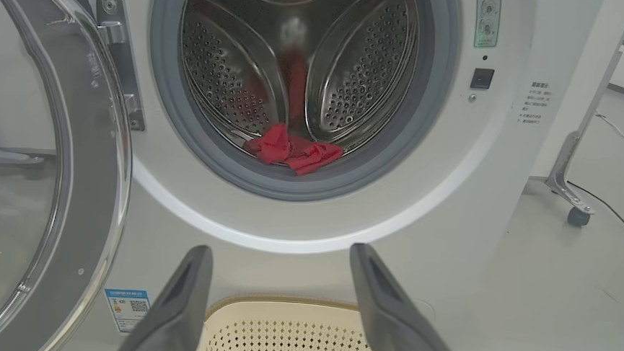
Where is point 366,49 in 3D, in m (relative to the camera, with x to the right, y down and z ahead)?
(0.094, -0.214, 0.618)

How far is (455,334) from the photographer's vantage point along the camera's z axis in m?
0.635

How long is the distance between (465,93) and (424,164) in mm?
90

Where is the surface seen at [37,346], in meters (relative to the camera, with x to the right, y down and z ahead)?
(-0.164, 0.103, 0.185)

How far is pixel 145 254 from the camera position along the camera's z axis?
44.2cm

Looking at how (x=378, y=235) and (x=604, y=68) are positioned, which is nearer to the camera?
(x=378, y=235)

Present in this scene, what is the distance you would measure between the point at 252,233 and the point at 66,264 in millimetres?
244

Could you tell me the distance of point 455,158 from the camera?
1.419 feet

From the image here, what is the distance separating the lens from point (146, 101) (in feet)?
1.196

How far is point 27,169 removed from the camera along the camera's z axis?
0.230 metres

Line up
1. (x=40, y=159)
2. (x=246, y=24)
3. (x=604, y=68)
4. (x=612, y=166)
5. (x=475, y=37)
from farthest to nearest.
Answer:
(x=612, y=166)
(x=604, y=68)
(x=246, y=24)
(x=475, y=37)
(x=40, y=159)

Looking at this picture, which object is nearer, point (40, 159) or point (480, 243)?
point (40, 159)

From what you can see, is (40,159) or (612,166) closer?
(40,159)

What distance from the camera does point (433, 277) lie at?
505 mm

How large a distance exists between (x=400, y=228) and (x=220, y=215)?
231 millimetres

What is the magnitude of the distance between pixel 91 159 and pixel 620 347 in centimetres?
91.0

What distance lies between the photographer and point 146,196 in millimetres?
398

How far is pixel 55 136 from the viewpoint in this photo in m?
0.241

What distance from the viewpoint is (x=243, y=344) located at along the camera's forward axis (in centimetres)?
50.4

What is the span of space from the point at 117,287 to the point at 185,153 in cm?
23.8

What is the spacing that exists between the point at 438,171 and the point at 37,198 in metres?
0.411

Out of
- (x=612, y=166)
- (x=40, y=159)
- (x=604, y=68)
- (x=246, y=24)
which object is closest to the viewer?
(x=40, y=159)

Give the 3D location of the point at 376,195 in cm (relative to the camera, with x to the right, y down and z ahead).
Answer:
(8.2, 2.7, 45.2)
